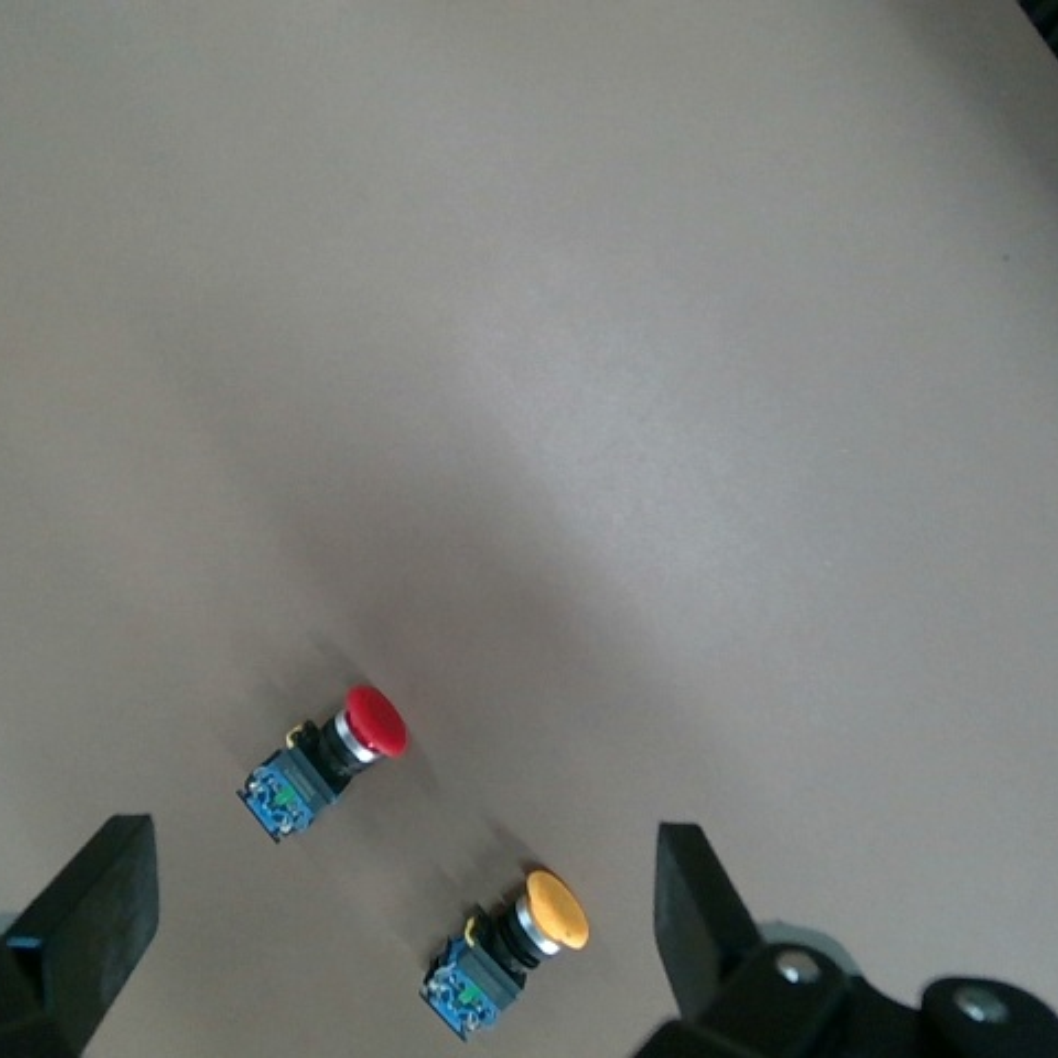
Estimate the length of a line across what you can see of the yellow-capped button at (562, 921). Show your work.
Real span ≈ 3.9 cm
Endpoints: (530, 873), (580, 948)
Span in pixels = sqrt((580 - 530)^2 + (948 - 873)^2) = 90 px
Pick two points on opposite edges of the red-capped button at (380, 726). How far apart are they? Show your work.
Real span ≈ 3.8 cm
Endpoints: (348, 694), (404, 750)
Span in pixels = sqrt((404 - 348)^2 + (750 - 694)^2) = 79 px
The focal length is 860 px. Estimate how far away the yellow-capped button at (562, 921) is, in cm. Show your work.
Distance from the camera = focal length * real span / span in pixels = 860 * 3.9 / 90 = 37.3 cm
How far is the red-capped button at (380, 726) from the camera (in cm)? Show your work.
Distance from the camera = focal length * real span / span in pixels = 860 * 3.8 / 79 = 41.4 cm
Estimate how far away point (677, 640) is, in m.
0.406
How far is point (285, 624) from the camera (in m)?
0.425
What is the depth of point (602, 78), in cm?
39.5
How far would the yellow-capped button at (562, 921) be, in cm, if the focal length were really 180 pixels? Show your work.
Distance from the camera = focal length * real span / span in pixels = 180 * 3.9 / 90 = 7.8 cm
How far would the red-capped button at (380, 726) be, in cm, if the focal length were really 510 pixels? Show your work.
Distance from the camera = focal length * real span / span in pixels = 510 * 3.8 / 79 = 24.5 cm
